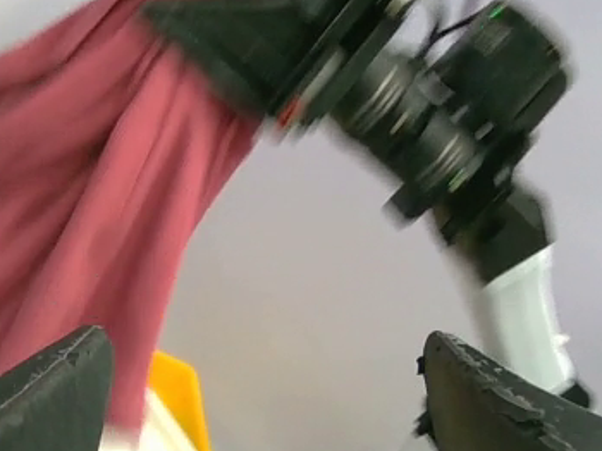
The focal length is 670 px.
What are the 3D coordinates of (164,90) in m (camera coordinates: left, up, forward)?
(0.068, 0.067, 0.335)

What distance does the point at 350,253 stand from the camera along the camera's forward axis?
1.005 meters

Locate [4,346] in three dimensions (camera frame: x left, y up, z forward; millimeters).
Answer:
(134, -55, 294)

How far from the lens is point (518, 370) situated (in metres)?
0.522

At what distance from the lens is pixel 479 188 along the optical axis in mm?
420

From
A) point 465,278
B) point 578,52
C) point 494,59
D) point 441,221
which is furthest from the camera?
point 578,52

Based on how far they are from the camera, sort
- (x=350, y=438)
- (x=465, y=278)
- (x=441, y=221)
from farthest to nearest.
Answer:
(x=350, y=438) > (x=465, y=278) > (x=441, y=221)

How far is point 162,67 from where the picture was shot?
0.336m

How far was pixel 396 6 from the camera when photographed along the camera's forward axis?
34.8cm

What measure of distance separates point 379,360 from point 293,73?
689mm

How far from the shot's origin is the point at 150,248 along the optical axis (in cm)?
32.3

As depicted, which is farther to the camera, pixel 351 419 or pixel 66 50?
pixel 351 419

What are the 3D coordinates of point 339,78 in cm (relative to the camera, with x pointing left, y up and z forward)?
(-2.0, 7.6, 35.1)

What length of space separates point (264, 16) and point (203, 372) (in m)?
0.817

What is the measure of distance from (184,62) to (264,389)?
0.772m

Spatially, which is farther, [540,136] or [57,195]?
[540,136]

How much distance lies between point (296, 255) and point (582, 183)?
415 mm

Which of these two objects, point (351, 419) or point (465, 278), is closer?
point (465, 278)

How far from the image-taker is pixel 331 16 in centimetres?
35.1

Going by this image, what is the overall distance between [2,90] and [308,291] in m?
0.738

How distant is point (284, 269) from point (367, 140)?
666 mm

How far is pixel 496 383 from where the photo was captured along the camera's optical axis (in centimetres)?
11.0

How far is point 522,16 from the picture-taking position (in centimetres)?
38.7
